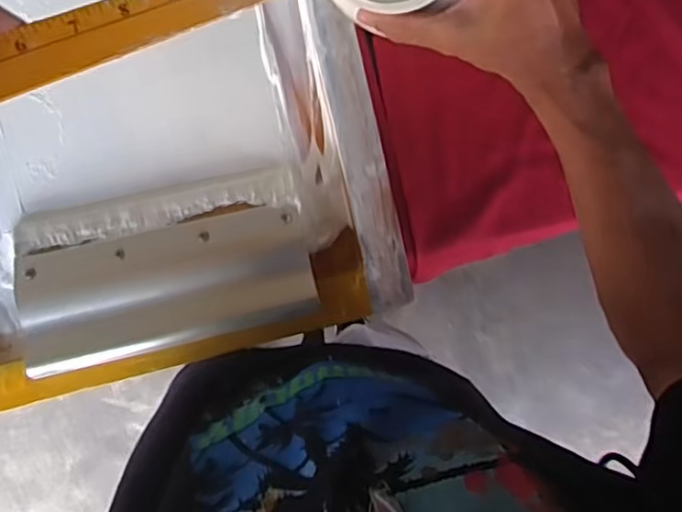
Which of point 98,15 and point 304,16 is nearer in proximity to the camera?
point 98,15

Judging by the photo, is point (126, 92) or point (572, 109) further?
point (126, 92)

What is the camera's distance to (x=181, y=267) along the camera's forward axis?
55.8 centimetres

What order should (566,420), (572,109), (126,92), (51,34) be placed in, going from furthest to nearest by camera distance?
(566,420) → (126,92) → (572,109) → (51,34)

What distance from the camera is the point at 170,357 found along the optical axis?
1.879ft

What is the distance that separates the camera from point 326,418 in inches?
15.24

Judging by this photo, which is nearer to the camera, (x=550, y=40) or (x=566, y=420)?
(x=550, y=40)

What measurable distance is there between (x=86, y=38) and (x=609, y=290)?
0.371 m

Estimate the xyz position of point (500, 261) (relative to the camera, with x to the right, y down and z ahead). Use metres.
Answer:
(0.413, 0.015, 1.593)

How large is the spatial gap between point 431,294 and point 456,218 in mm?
1014

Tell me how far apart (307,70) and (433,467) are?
0.404 m

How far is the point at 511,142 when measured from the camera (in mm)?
624

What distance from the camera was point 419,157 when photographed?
611 millimetres

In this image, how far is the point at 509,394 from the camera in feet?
5.382

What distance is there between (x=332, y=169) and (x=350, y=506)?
366 mm

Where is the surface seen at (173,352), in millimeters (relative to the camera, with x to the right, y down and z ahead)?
(-155, 90, 573)

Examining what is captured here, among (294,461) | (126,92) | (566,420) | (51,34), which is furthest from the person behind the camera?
(566,420)

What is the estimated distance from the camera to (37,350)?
52.3 centimetres

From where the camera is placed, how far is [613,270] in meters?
0.436

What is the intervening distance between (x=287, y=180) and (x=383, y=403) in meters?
0.257

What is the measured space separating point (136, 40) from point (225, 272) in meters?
0.294

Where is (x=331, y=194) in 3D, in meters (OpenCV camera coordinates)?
(-0.009, -0.060, 0.601)

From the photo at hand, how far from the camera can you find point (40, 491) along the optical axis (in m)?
1.456
